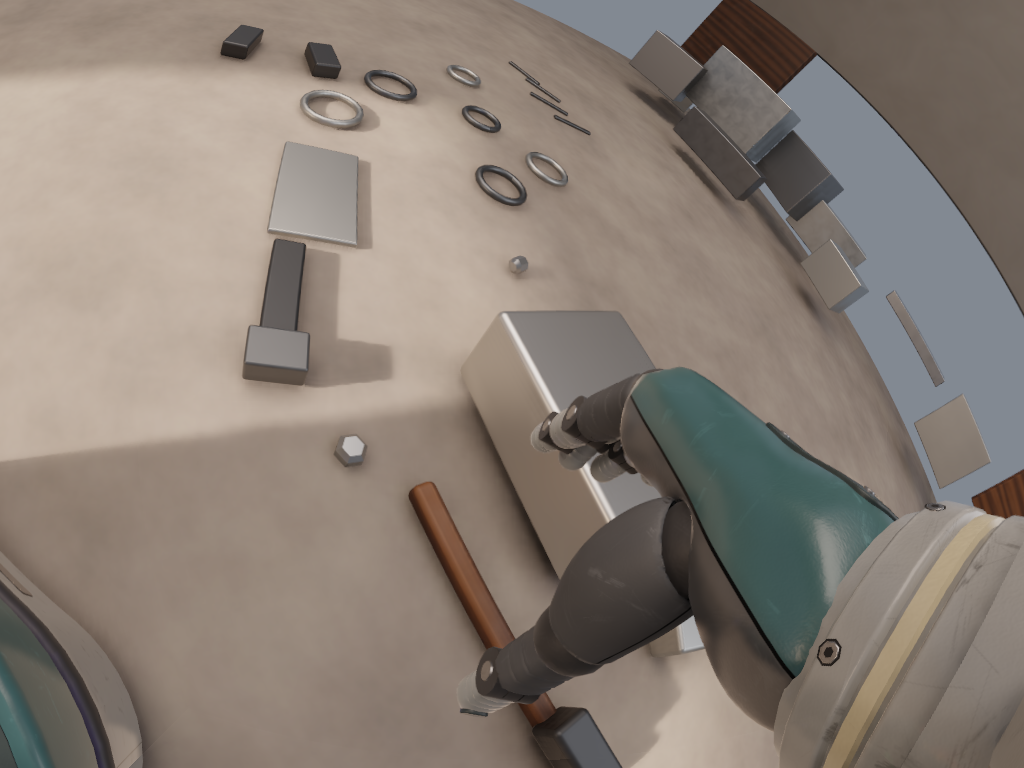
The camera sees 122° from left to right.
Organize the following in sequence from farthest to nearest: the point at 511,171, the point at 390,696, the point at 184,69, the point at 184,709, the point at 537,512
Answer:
the point at 511,171 → the point at 184,69 → the point at 537,512 → the point at 390,696 → the point at 184,709

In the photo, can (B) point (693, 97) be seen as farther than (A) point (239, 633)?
Yes

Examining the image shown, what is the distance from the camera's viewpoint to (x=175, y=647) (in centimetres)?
29.7

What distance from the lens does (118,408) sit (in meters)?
0.362

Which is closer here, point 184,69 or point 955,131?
point 184,69

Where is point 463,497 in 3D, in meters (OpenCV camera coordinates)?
(-0.055, 0.128, 0.529)

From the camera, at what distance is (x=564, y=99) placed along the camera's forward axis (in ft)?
4.711

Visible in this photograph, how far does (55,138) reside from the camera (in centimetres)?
41.6

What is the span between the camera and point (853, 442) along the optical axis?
1349 millimetres

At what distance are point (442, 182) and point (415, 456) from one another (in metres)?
0.531

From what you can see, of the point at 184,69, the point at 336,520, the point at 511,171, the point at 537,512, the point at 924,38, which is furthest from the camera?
the point at 924,38

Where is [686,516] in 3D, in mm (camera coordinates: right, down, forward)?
(36, 27, 91)

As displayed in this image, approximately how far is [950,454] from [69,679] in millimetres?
2506

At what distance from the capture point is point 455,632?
1.452 feet

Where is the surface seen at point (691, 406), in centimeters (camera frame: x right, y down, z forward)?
(4.3, 0.5, 11.1)

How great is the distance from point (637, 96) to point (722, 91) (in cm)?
44.6

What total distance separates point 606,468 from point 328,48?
1070 mm

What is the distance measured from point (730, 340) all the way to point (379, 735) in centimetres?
110.8

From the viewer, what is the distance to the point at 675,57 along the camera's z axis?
1839mm

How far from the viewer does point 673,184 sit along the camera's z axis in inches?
60.50

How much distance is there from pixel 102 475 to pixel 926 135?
299.7 centimetres

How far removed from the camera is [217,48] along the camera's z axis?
690 millimetres

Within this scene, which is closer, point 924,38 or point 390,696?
point 390,696
